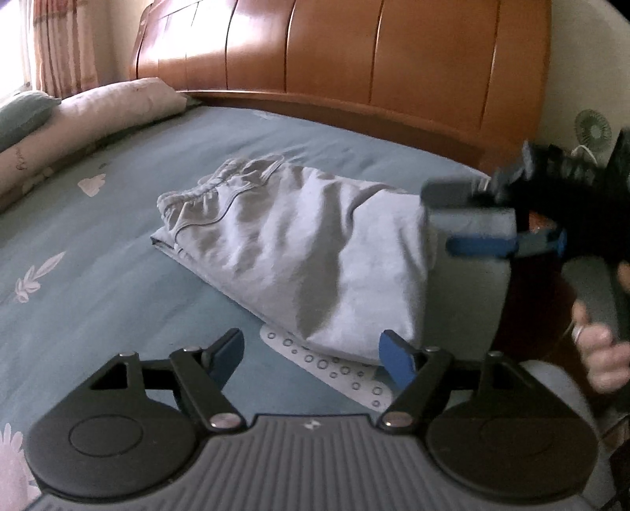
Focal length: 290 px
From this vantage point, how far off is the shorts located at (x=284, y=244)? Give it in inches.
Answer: 11.3in
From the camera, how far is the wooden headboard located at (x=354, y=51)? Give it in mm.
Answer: 530mm
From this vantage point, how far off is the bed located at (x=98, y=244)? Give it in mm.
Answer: 344mm
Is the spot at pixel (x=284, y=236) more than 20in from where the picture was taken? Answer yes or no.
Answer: no
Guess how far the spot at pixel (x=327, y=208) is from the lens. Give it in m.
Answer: 0.329m
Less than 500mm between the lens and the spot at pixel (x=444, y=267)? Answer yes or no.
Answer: yes
